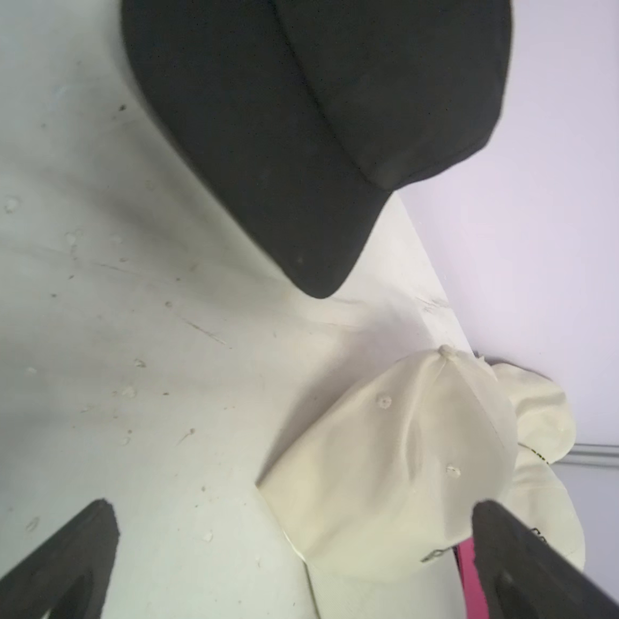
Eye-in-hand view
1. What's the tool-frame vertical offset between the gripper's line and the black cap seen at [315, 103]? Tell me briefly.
Nudge it 96 mm up.
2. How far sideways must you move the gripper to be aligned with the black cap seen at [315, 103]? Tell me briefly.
Should be 8 mm to the right.
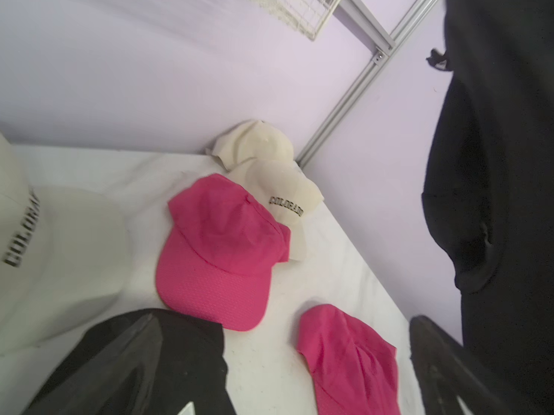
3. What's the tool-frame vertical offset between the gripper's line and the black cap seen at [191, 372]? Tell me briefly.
Nudge it 159 mm down.
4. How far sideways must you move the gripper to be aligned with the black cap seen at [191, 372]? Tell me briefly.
Should be 88 mm to the left.
